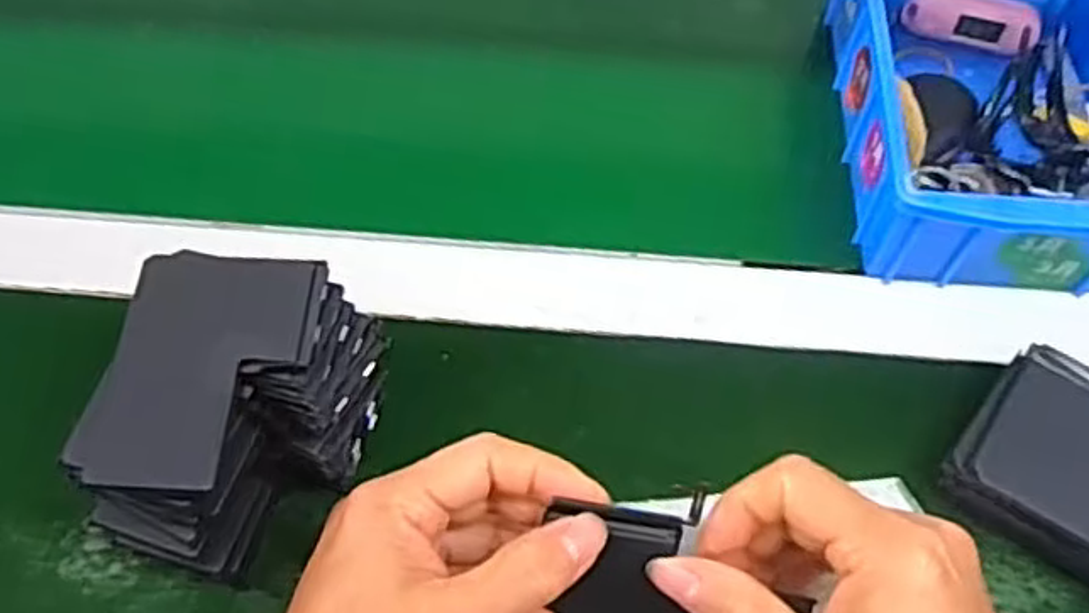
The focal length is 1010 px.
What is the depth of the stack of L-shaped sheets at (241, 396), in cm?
35.7
